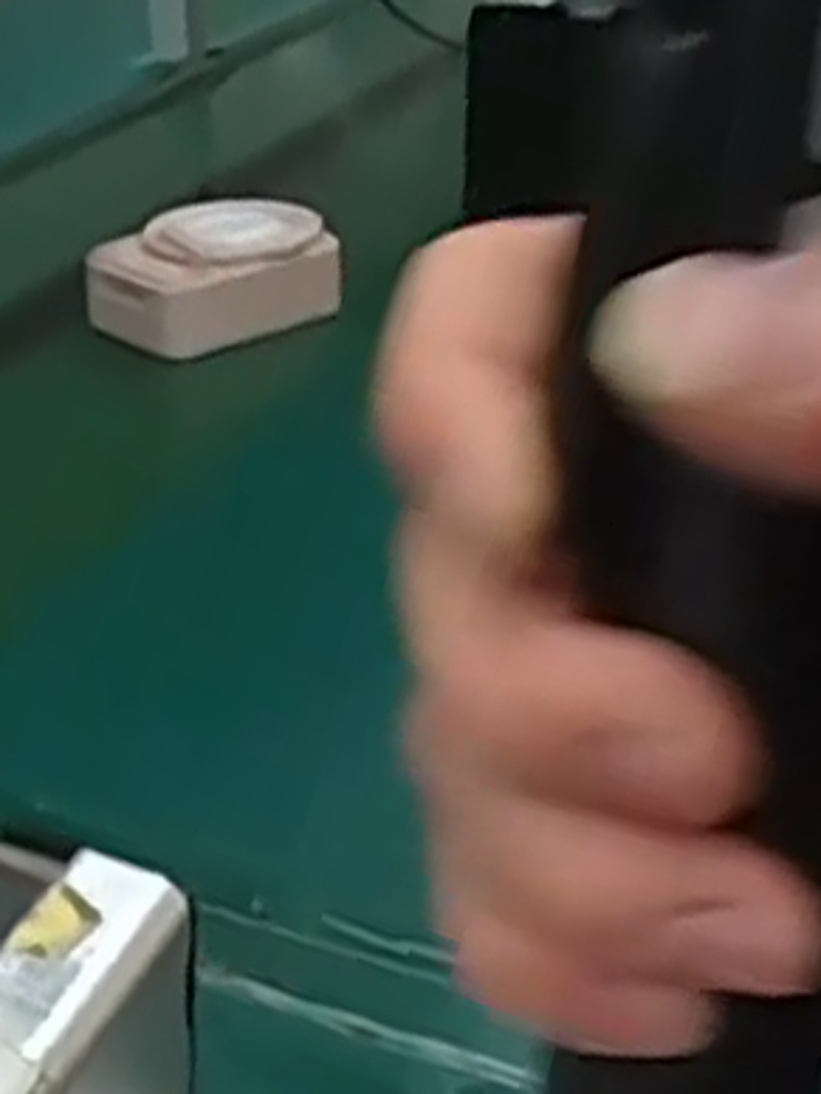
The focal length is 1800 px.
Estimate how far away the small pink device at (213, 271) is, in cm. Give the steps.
Edges: (87, 318), (338, 238)
True span ≈ 15.0 cm
Span in the image = √((338 - 87)² + (318 - 238)²) = 263 px
Distance from the camera = focal length × true span / span in the image = 1800 × 15.0 / 263 = 102.7 cm
